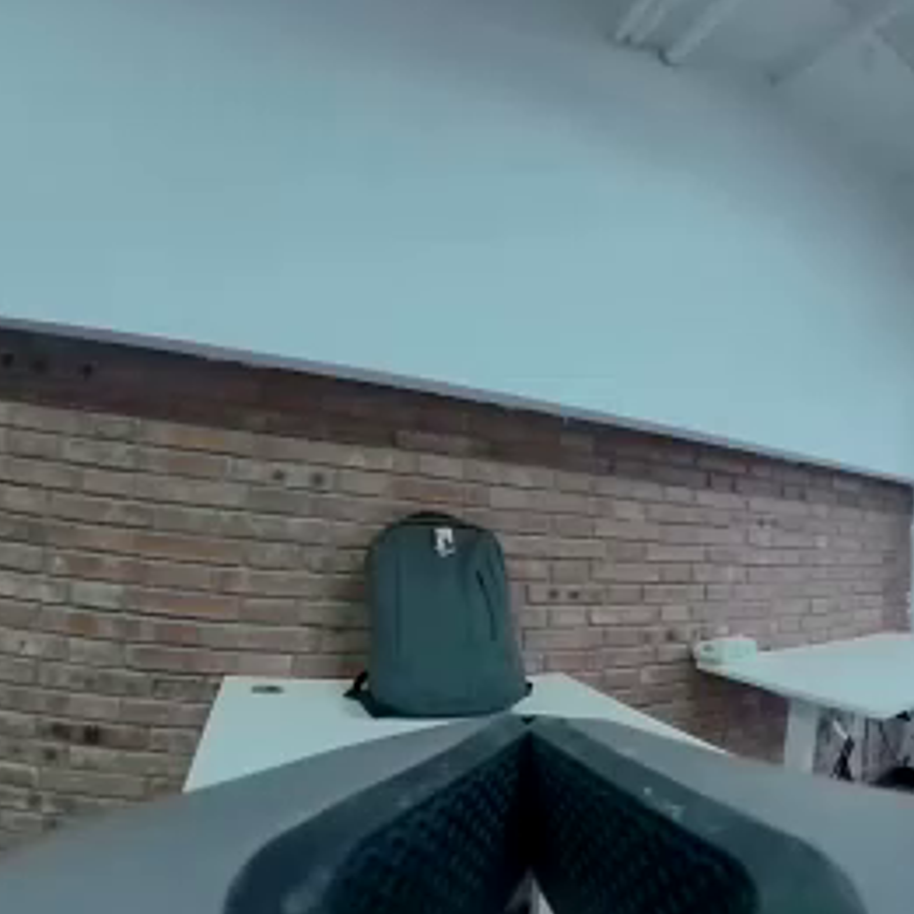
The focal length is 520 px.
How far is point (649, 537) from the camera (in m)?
1.47
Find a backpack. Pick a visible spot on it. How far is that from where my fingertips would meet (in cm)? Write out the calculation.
Where the fingertips would meet: at (551, 707), depth ≈ 11.0 cm
Backpack: at (446, 642), depth ≈ 92.6 cm
Forward = object depth − fingertip depth = 92.6 − 11.0 = 81.6 cm
Right of the fingertips ≈ -13.3 cm
Down from the fingertips ≈ 26.9 cm
Straight-line distance = √(forward² + right² + down²) = √(81.6² + (-13.3)² + 26.9²) = 86.9 cm
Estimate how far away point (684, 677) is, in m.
1.47
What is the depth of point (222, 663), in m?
0.99
